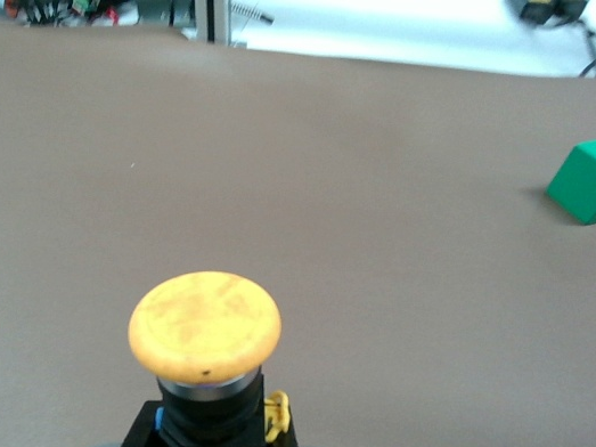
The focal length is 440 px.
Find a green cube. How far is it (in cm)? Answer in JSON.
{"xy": [576, 188], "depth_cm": 36.9}
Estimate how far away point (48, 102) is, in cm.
48.1
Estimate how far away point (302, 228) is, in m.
0.36
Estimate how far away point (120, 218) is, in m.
0.36
